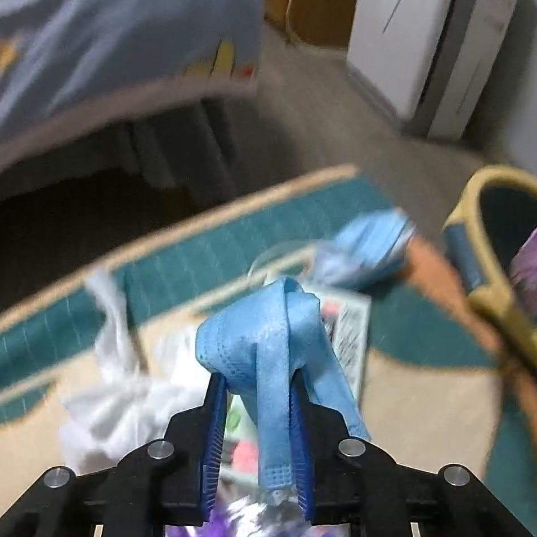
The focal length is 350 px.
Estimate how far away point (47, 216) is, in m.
0.577
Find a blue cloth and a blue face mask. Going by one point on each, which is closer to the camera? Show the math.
Blue cloth: at (272, 334), depth ≈ 11.0 cm
Blue face mask: at (365, 253), depth ≈ 22.6 cm
Comparison: 11.0 < 22.6
Answer: blue cloth
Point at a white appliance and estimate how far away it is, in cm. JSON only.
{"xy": [425, 57], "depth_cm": 57.2}
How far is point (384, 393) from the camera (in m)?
0.210
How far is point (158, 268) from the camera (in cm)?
24.7
